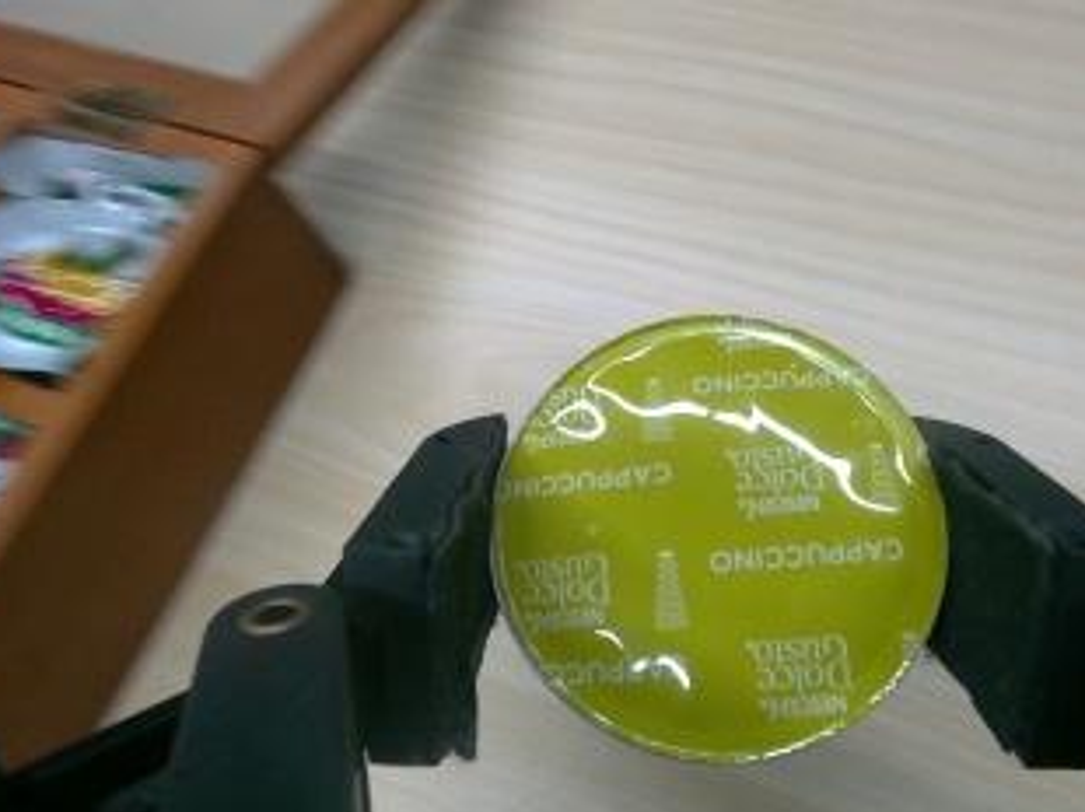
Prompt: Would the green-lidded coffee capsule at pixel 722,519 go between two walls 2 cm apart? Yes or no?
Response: no

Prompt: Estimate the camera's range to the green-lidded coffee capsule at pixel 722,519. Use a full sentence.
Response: In camera coordinates, the green-lidded coffee capsule at pixel 722,519 has a depth of 7.8 cm.

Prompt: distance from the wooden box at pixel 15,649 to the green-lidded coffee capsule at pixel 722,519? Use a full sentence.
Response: Measured point to point, the wooden box at pixel 15,649 and the green-lidded coffee capsule at pixel 722,519 are 14.5 cm apart.

